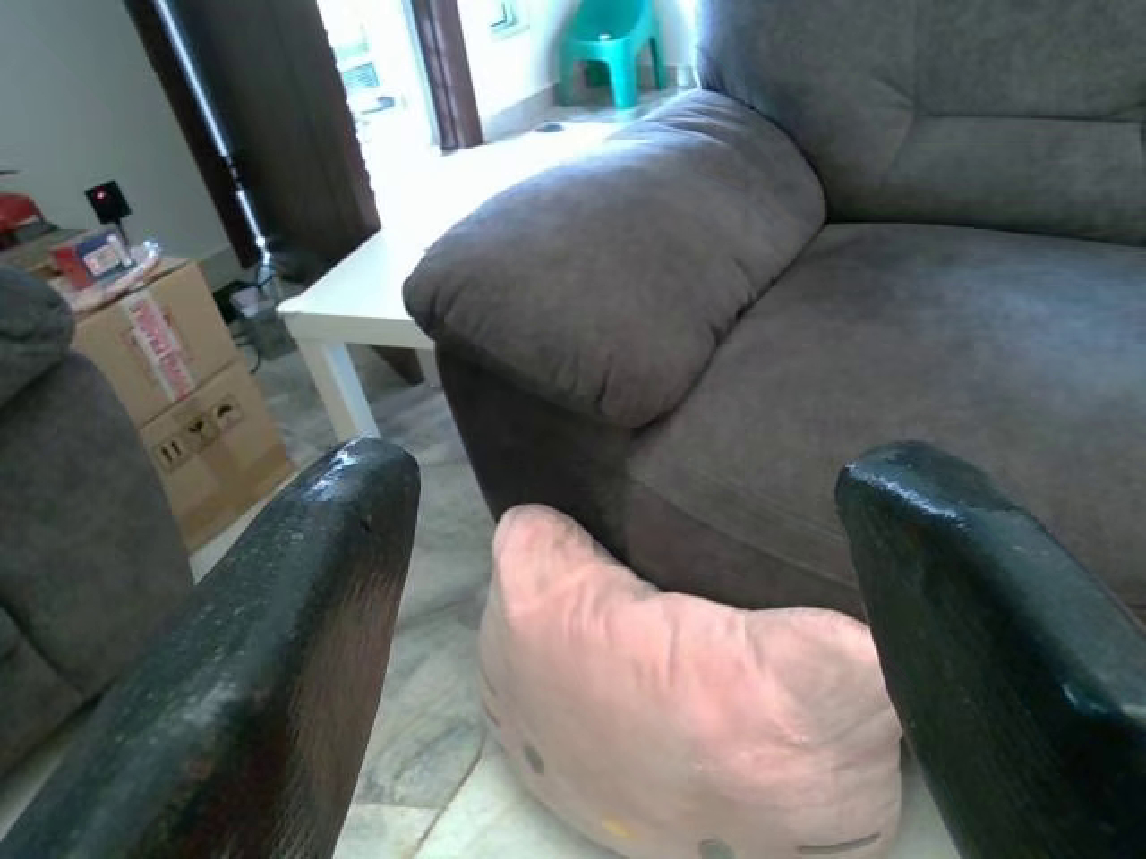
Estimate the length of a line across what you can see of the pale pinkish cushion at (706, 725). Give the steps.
Real span ≈ 39.4 cm
Opposite edges: (481, 644), (899, 795)
Span in the image = √((899 − 481)² + (795 − 644)²) = 444 px
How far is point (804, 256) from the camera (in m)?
0.814
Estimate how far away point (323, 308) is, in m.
1.029
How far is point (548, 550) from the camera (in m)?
0.677
